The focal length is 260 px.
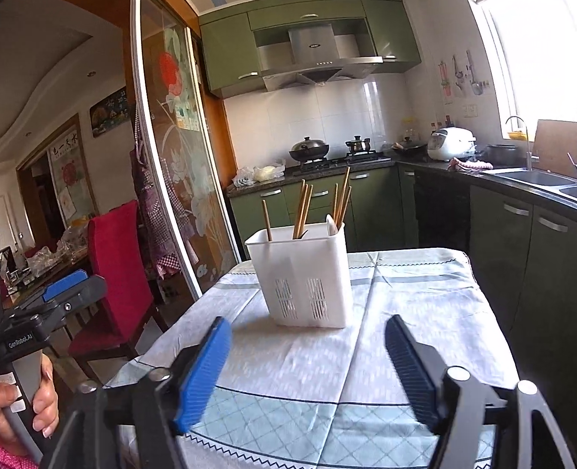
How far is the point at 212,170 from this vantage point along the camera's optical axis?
172.1 centimetres

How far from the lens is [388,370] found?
0.28m

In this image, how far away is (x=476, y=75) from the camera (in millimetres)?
1168

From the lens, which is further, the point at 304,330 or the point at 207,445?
the point at 304,330

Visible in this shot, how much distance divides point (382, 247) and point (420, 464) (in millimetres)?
1951

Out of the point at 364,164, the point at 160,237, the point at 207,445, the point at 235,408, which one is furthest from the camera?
the point at 364,164

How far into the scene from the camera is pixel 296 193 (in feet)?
6.16

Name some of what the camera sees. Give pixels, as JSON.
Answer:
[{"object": "pink sleeve", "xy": [7, 462]}]

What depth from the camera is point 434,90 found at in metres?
1.70

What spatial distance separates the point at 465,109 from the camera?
142.5 centimetres

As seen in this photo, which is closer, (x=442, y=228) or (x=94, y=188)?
(x=442, y=228)

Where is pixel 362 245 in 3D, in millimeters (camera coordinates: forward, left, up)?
(1996, -572, -81)

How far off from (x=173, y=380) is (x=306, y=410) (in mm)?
249

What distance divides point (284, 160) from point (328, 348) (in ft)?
6.33

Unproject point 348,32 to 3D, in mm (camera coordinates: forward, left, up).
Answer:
(1862, -510, 1883)

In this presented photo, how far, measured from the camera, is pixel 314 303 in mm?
385

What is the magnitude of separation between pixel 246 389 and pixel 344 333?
0.17 meters

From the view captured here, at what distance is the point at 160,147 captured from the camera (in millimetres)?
1021
